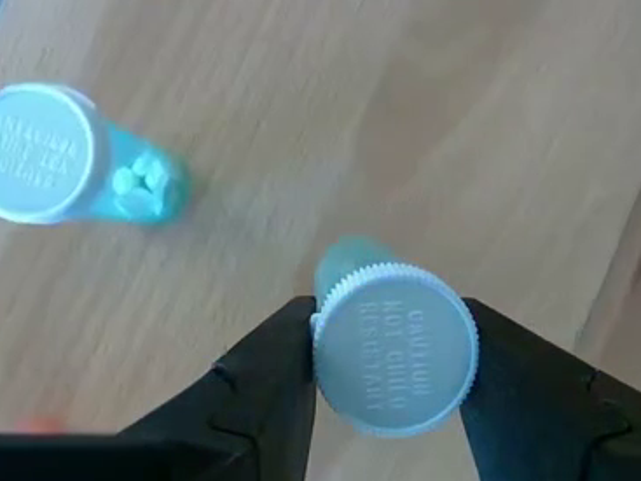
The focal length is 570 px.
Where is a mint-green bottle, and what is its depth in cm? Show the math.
Location: (390, 343)
Edge pixels: (316, 305), (469, 393)
Apparent size = √((469 - 316)² + (393 - 305)²) = 177 px
Real size ≈ 2.8 cm
Distance = focal length × real size / apparent size = 570 × 2.8 / 177 = 9.0 cm
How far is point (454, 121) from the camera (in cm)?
15.9
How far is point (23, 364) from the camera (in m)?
0.165
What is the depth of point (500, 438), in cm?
8.0
